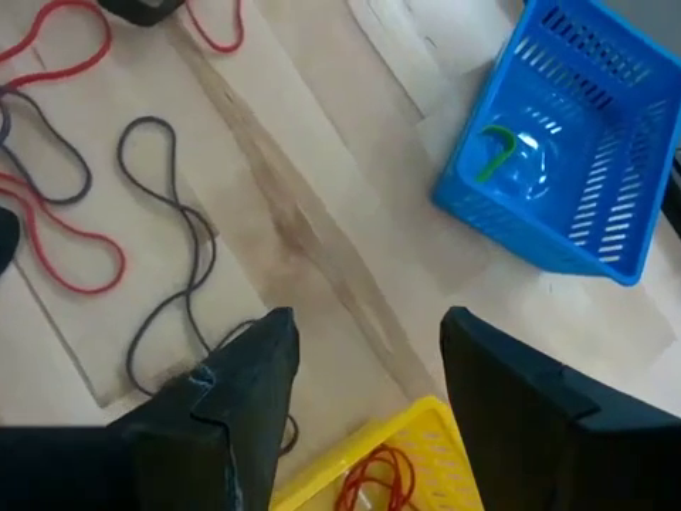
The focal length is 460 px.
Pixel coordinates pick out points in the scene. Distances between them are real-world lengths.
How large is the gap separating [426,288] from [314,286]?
6.5 cm

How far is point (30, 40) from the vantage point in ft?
0.75

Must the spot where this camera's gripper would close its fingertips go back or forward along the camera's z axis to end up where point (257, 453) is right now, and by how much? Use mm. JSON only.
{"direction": "back", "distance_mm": 39}

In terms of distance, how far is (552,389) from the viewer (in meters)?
0.07

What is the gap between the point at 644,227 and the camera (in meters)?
0.24

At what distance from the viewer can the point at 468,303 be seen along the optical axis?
0.27 m

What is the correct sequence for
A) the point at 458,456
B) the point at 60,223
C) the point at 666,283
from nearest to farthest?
the point at 458,456 < the point at 60,223 < the point at 666,283

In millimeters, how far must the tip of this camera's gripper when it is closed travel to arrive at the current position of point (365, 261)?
147

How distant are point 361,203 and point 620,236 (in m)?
0.14

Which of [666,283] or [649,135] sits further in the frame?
[666,283]

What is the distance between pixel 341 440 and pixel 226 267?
104 millimetres

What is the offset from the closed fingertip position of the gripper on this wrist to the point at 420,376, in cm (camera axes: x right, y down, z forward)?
(3.4, 4.8, 14.2)

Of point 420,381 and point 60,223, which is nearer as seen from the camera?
point 60,223

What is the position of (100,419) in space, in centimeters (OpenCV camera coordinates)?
(-10.8, 7.3, 20.4)

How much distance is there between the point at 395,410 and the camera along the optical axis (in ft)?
0.80

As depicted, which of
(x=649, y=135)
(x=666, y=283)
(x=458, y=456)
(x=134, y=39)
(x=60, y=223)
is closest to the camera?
(x=458, y=456)

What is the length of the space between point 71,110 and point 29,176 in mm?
40

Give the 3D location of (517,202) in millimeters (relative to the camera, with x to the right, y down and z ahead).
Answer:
(110, -33, 290)

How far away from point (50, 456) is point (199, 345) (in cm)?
19.7

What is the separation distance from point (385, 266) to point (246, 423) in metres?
0.20

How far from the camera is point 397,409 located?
0.24m

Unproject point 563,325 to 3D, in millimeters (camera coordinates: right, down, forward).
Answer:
(136, 43, 284)

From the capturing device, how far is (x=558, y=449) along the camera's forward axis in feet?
0.21

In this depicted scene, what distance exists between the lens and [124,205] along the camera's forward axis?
0.23 metres

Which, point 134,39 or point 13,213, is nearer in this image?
point 13,213

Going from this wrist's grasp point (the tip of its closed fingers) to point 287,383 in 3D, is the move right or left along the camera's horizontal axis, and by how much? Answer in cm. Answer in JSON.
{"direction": "left", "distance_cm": 2.0}

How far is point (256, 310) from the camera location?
0.23 meters
